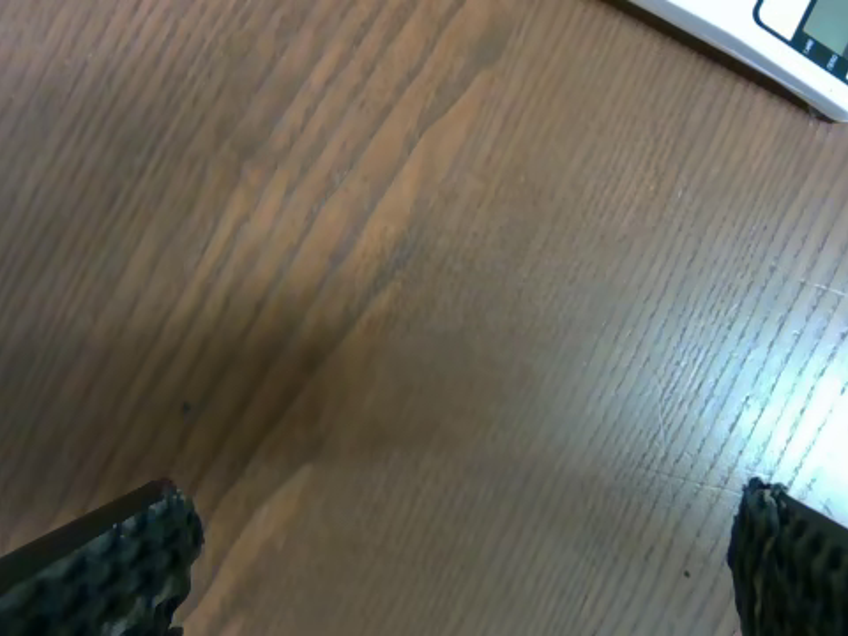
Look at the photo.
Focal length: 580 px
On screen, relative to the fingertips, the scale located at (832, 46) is higher.
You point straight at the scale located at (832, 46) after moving 12.9 centimetres right and 7.0 centimetres up.
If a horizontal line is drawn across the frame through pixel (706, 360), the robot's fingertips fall below it.
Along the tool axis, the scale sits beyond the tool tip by 15.2 centimetres.
